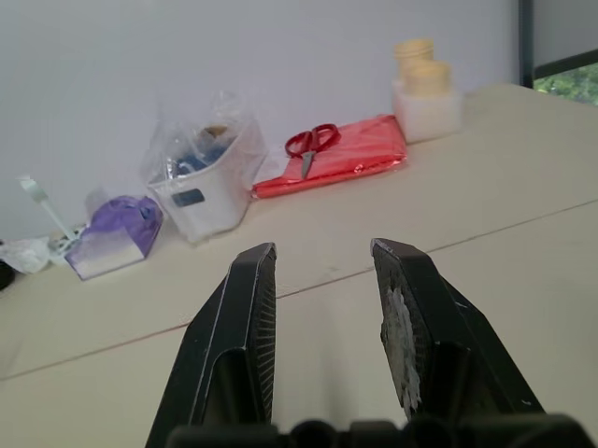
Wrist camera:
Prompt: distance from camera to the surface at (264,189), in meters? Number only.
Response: 0.498

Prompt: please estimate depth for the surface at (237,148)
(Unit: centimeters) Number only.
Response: 49.5

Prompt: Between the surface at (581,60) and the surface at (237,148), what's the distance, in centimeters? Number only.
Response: 71.5

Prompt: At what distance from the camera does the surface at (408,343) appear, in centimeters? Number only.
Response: 7.1

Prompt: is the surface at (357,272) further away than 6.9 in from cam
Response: Yep.

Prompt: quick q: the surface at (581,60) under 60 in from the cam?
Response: Yep.

